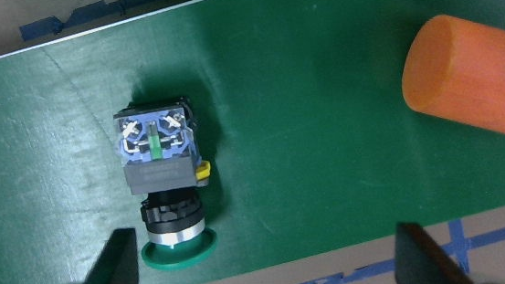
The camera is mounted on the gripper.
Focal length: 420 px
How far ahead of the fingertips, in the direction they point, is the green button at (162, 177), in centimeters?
4.2
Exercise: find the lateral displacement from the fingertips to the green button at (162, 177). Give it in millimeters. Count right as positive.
-45
